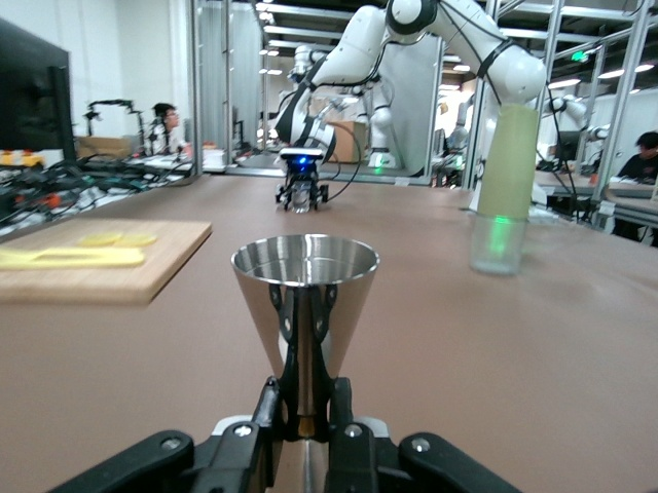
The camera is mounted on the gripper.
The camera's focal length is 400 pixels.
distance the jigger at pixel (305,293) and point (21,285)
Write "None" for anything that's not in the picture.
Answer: Looks like 425 millimeters.
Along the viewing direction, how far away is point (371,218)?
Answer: Approximately 969 millimeters.
